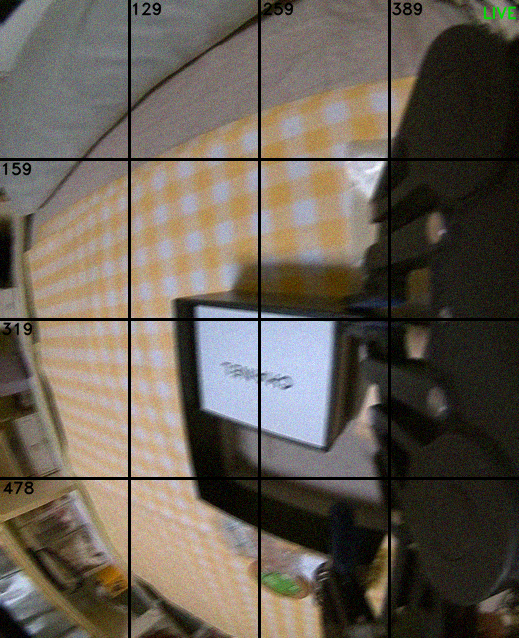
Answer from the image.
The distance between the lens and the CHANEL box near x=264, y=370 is 0.195 m.
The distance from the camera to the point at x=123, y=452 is 0.399 m.
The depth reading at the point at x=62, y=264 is 0.399 m.
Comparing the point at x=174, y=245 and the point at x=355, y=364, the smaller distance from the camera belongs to the point at x=355, y=364.
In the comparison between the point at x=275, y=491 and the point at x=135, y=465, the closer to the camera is the point at x=275, y=491.
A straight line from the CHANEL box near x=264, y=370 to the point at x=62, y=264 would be 0.423 m long.
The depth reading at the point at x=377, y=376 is 0.084 m.
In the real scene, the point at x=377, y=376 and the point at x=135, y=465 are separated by 0.459 m, point to point.
